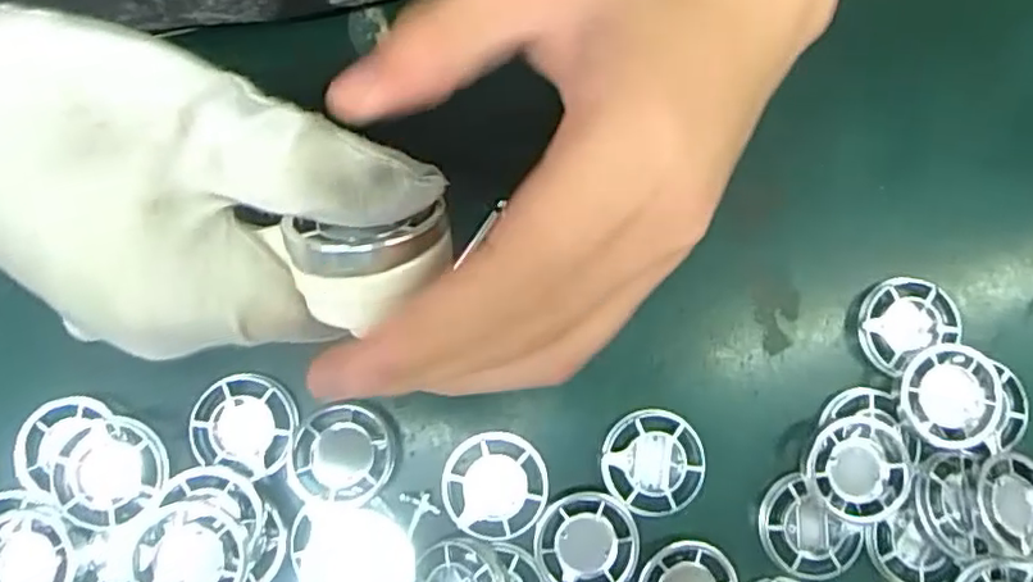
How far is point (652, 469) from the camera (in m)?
0.28
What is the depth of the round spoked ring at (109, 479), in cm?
27.0
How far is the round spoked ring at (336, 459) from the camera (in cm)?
27.9
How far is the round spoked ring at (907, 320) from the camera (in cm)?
29.9
